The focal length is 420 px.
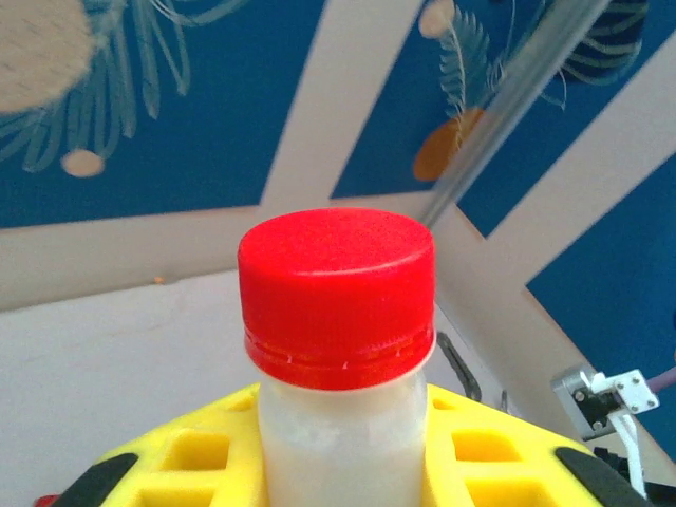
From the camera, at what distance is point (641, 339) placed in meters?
0.61

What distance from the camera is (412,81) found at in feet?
1.91

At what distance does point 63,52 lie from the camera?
13.91 inches

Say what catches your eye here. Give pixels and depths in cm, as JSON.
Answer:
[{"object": "bottle", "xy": [338, 297], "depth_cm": 5.6}, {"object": "walls", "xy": [160, 158], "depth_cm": 48.0}]

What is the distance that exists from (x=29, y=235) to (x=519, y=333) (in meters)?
0.77

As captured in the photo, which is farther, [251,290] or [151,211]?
[151,211]

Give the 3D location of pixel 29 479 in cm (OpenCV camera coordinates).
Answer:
(-31.7, 23.1, 42.1)

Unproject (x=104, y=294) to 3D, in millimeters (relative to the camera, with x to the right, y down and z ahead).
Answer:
(-331, 58, 581)

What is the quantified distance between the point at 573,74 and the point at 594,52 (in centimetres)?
3.8

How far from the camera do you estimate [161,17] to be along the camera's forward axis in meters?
0.37

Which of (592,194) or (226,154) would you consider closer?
(226,154)

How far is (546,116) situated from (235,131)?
0.51 metres

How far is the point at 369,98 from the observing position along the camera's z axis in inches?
22.32

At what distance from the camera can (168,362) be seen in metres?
0.55

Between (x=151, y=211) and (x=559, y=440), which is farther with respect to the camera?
(x=151, y=211)

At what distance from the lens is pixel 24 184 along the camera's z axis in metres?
0.42

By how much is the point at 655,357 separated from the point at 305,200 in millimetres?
571

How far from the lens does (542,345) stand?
0.73 m
